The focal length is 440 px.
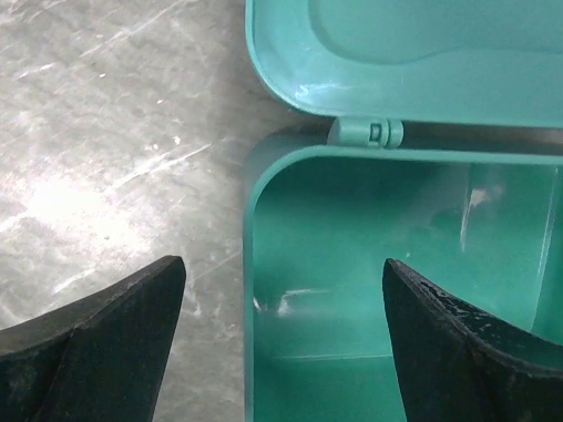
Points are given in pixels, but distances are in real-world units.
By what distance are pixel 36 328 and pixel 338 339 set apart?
0.220 m

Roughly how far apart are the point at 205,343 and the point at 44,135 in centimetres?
15.1

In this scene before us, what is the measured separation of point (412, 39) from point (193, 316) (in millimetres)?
205

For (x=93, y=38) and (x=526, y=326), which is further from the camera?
(x=526, y=326)

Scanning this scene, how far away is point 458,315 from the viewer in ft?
0.304

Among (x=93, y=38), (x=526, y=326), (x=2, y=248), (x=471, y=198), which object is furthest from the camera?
(x=526, y=326)

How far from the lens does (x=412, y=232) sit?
26.8 centimetres

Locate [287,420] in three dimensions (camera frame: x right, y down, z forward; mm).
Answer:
(4, 115, 235)

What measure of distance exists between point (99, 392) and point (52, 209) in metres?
0.180

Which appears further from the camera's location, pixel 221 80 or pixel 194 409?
pixel 194 409

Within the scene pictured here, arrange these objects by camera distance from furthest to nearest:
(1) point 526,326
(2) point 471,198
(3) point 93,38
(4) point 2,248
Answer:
(1) point 526,326 → (2) point 471,198 → (4) point 2,248 → (3) point 93,38

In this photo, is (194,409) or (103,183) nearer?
(103,183)

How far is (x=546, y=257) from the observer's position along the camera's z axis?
0.928 feet

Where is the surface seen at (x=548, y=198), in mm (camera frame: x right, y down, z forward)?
(174, -8, 273)

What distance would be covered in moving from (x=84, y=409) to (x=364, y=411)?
20.1cm

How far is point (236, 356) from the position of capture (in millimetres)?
277

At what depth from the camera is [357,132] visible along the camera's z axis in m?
0.132

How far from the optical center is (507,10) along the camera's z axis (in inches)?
9.19

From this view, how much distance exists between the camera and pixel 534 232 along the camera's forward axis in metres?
0.278

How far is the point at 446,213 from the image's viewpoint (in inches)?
10.55

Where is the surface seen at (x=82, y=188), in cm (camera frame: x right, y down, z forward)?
(-10.9, -1.2, 24.2)

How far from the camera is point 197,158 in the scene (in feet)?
0.804

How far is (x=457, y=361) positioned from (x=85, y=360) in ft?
0.234
